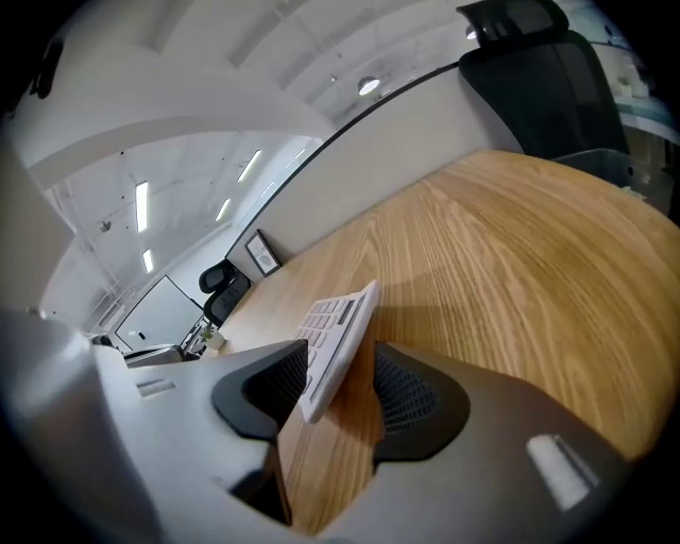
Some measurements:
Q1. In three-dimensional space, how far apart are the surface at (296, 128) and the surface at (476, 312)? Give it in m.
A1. 4.028 m

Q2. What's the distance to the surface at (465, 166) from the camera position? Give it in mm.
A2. 288 mm

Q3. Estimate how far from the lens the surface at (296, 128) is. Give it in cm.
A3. 265.2 cm

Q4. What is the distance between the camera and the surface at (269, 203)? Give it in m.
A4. 0.592 m

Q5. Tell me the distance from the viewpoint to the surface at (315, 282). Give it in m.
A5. 0.349 m

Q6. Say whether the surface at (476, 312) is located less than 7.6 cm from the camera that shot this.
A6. no

